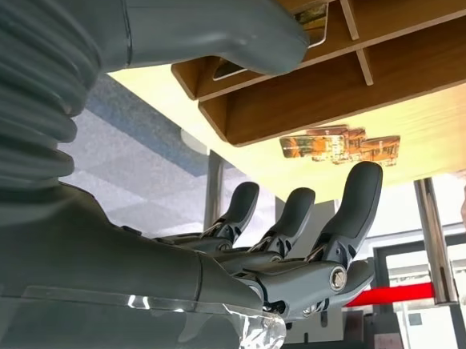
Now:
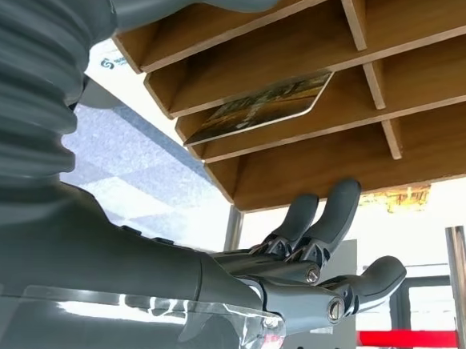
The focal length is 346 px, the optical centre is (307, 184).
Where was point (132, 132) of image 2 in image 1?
[96, 121]
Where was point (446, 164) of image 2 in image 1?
[410, 85]
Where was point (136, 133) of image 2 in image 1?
[100, 122]
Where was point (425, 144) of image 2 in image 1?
[392, 72]
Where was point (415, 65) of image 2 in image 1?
[380, 3]
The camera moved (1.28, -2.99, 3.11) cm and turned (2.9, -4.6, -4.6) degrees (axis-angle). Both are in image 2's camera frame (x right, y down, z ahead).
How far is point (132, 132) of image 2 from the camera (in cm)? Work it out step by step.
Same point in image 1: (96, 121)
Lens distortion: small
With the camera's turn undone = (96, 121) rotated by (-2.9, 4.6, 4.6) degrees = (139, 127)
Disparity in x = 139 - 132 = 7 px, too small to triangulate
Depth by eye ≈ 166.7 cm
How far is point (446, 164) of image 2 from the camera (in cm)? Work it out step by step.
Same point in image 1: (410, 85)
Lens distortion: small
With the camera's turn undone = (410, 85) rotated by (-2.9, 4.6, 4.6) degrees = (447, 111)
Disparity in y = 111 - 164 = -53 px
Pixels from centre = 111 - 184 = -73 px
Depth = (focal length · move down - pixels from centre · move ahead) / disparity = (346 · (-2.99) - (-73) · 3.11) / (-53) = (-1034.54 - (-227.03)) / (-53) = -807.51 / (-53) = 15.2 cm
